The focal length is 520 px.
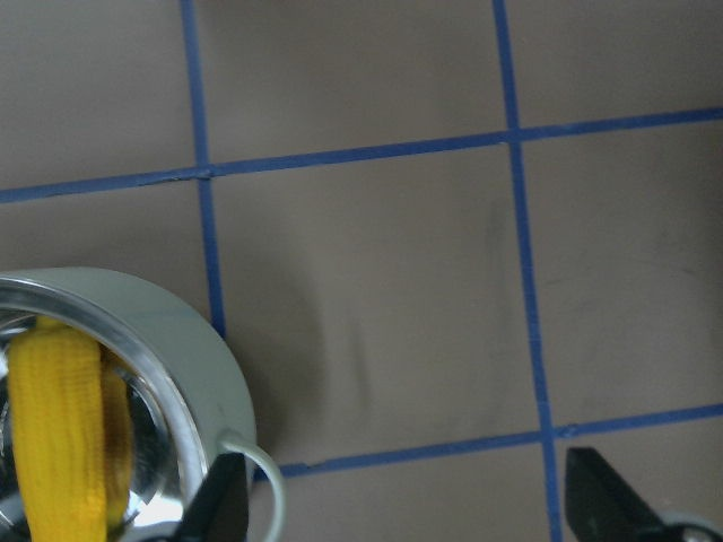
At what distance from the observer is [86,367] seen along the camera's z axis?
1.045 feet

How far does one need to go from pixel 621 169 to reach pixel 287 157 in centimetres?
26.0

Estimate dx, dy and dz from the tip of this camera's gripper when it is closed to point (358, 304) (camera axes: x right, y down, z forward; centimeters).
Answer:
(-1.6, -3.4, 24.2)

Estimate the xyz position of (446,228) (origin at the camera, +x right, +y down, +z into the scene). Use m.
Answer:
(0.065, -0.034, 0.404)

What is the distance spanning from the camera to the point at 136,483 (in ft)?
1.145

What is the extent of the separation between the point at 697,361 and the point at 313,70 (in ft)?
1.239

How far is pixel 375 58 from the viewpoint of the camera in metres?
0.400

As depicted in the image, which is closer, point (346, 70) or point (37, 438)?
point (37, 438)

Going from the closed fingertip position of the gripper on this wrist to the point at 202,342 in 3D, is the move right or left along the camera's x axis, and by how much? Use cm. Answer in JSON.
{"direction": "left", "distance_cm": 11.6}

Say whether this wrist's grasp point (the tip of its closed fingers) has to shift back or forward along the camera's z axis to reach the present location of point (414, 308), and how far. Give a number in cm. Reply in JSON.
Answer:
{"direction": "forward", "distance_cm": 24.4}

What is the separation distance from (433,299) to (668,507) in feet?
0.831

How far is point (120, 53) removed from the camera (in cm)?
39.1

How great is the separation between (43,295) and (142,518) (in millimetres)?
178

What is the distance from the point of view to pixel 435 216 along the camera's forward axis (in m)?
0.404

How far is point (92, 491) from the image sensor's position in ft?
1.047

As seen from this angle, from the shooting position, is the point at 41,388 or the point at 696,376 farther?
the point at 696,376

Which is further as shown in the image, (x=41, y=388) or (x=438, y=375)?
(x=438, y=375)

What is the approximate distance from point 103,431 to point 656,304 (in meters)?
0.411

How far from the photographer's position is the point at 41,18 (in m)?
0.388

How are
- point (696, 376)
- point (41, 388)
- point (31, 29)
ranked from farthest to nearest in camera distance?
point (696, 376)
point (31, 29)
point (41, 388)

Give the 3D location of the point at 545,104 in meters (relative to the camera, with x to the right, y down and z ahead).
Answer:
(0.141, -0.130, 0.406)

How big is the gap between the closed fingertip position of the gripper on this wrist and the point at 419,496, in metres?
0.275

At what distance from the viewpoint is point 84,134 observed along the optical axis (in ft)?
1.285

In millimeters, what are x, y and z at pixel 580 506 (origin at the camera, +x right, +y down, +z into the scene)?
(56, 61, 136)

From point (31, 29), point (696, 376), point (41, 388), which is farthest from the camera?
point (696, 376)

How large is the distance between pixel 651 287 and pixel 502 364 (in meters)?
0.133

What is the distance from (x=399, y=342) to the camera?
1.327 feet
